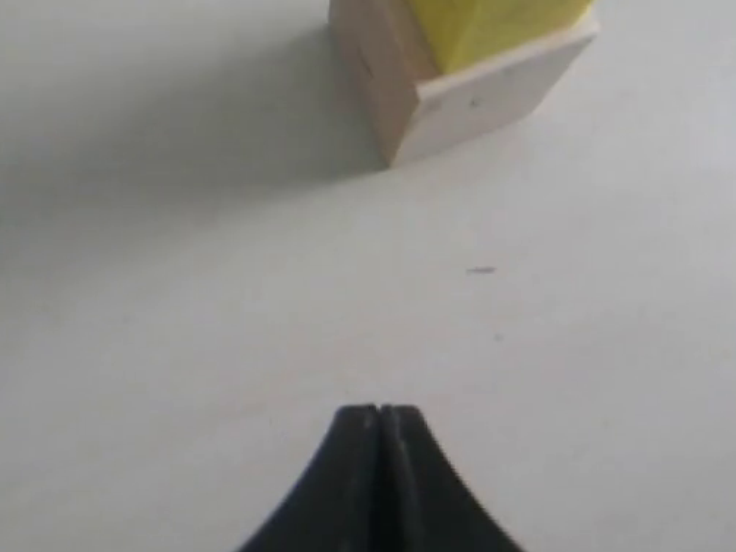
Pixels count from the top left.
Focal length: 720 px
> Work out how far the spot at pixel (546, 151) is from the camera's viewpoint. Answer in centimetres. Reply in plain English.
About 36.2 cm from the camera.
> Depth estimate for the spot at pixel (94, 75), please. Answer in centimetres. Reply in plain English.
The camera is 34.4 cm from the spot at pixel (94, 75).
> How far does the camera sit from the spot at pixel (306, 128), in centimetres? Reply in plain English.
35.1 cm.
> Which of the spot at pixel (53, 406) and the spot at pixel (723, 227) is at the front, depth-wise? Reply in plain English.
The spot at pixel (53, 406), by the look of it.
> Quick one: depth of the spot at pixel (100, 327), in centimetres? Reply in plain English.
About 32.4 cm.
